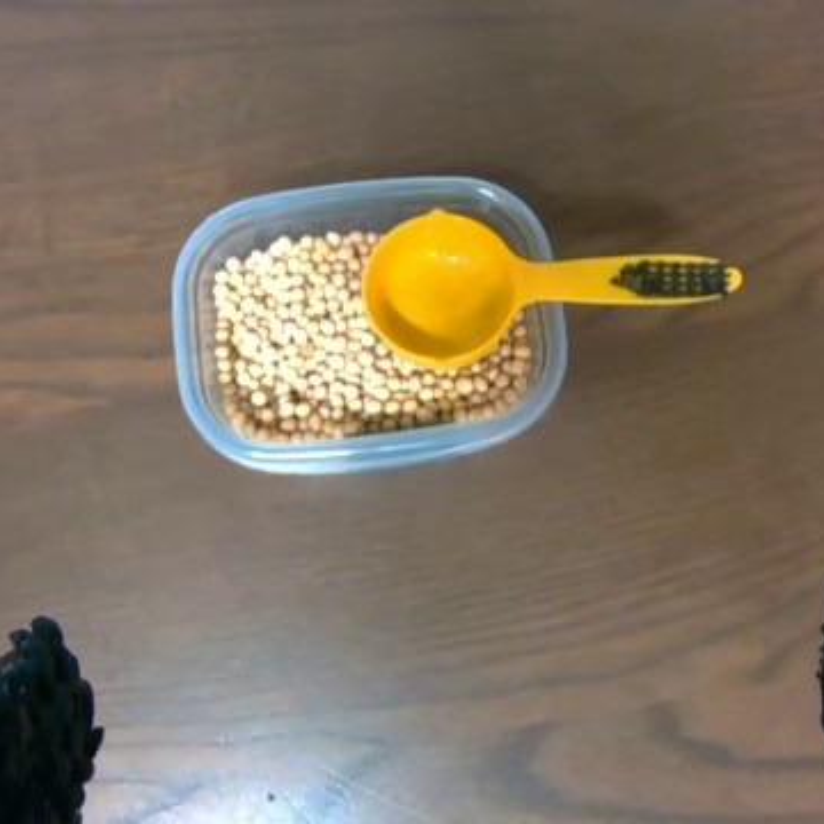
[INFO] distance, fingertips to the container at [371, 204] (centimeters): 25.9
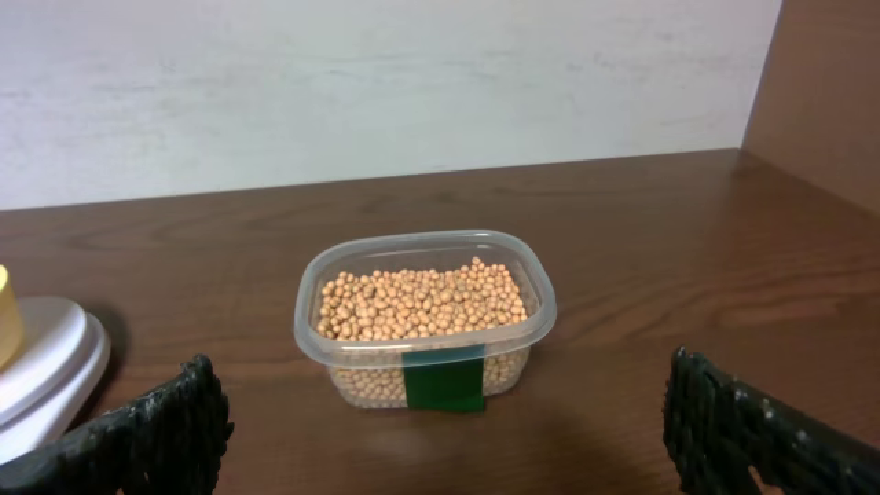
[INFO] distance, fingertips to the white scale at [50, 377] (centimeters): 31.8
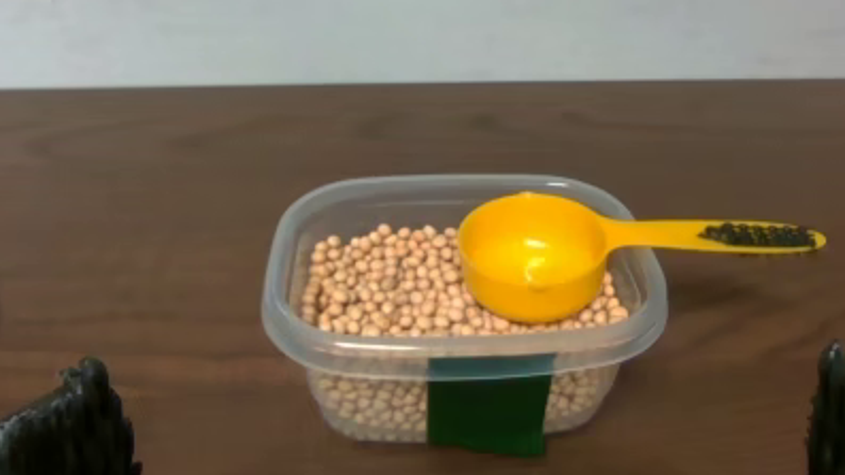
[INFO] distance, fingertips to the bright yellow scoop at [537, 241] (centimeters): 21.7
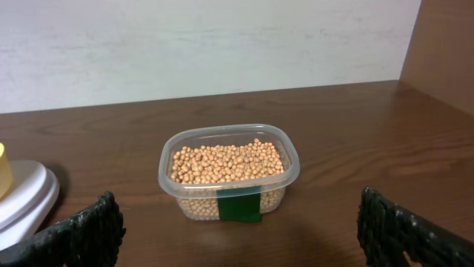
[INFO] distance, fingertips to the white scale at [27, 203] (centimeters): 31.8
